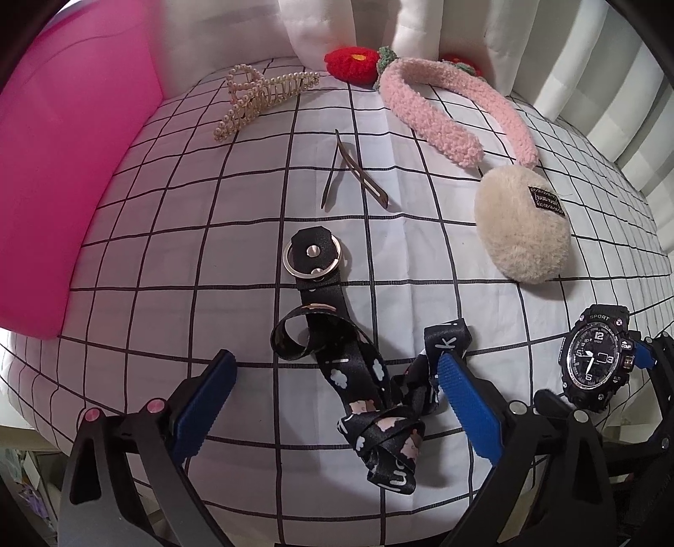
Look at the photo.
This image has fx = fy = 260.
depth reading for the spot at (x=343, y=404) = 10 centimetres
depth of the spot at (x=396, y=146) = 17 centimetres
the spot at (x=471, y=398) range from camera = 8 centimetres
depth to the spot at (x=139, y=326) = 12 centimetres
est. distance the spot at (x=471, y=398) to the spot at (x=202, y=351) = 12 centimetres
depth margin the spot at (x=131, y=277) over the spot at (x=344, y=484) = 4 centimetres
